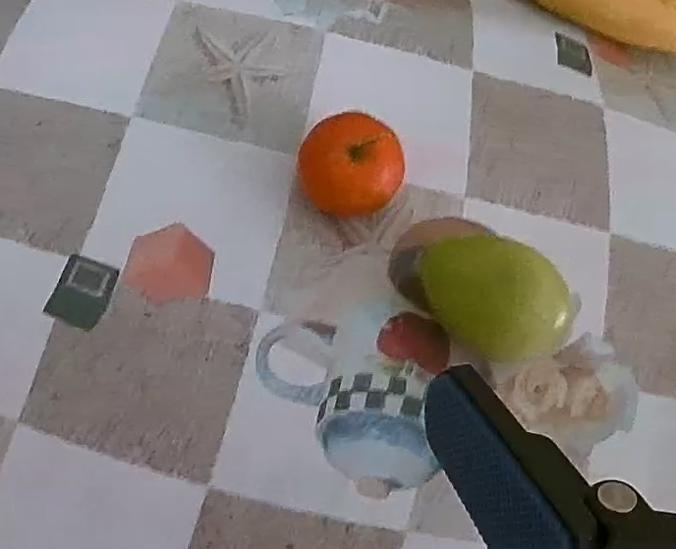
measured depth of point (470, 431)	105 mm
Distance (point (286, 311), point (470, 431))	113 mm
depth at point (286, 311)	209 mm
point (535, 165) depth beyond point (337, 411)	43 mm
spatial distance point (535, 165) to point (337, 411)	129 mm
lens-to-point (197, 153) distance	221 mm
point (226, 260) distance from viewpoint	211 mm
